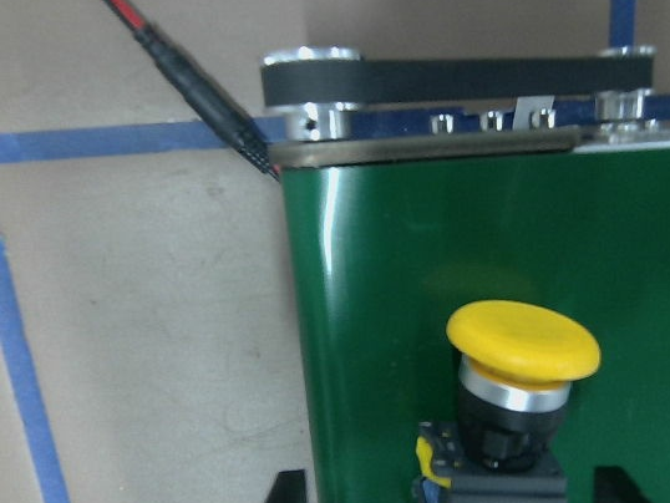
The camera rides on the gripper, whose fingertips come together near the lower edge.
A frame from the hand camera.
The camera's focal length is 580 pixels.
the yellow cap at column 521, row 344 depth: 15 cm
the yellow cap at column 521, row 344 height off gripper centerline, wrist view: up 4 cm
L/R of the yellow cap at column 521, row 344 w.r.t. gripper: right
